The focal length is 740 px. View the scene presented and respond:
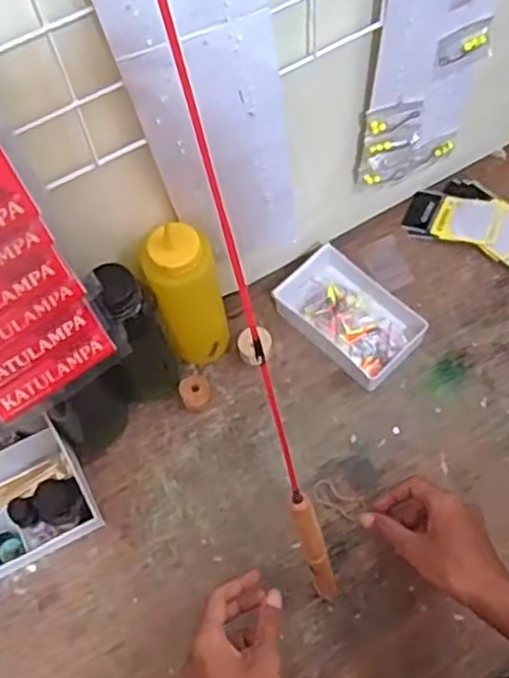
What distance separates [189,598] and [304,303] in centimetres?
30.5

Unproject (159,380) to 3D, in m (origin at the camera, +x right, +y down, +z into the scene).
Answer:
(-0.092, 0.040, 0.717)

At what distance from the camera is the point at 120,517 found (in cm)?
69.2

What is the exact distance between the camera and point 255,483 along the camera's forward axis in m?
0.702

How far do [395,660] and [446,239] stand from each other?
420mm

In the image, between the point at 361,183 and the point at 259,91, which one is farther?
the point at 361,183

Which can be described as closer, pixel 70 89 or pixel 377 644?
pixel 70 89

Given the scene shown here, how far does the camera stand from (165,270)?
60.9 centimetres

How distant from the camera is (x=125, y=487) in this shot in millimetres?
704

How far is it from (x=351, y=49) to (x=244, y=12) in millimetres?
164

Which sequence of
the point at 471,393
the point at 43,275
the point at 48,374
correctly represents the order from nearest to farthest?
the point at 43,275, the point at 48,374, the point at 471,393

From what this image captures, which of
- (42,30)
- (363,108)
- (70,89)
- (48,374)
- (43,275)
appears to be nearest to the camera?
(42,30)

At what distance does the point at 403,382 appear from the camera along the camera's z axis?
2.400 ft

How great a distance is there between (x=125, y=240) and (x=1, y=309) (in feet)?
0.491

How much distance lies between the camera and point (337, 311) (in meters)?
0.744

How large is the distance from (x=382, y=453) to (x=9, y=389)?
352 millimetres

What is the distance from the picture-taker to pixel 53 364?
1.825 ft

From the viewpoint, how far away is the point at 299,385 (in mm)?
741

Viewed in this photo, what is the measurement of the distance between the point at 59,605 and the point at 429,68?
0.560 metres

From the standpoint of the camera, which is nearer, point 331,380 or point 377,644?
point 377,644

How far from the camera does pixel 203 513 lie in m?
0.692

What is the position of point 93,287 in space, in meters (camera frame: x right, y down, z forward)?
(-0.118, -0.037, 0.540)

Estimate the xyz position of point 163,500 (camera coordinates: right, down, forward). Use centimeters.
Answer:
(-8.6, 15.3, 69.8)
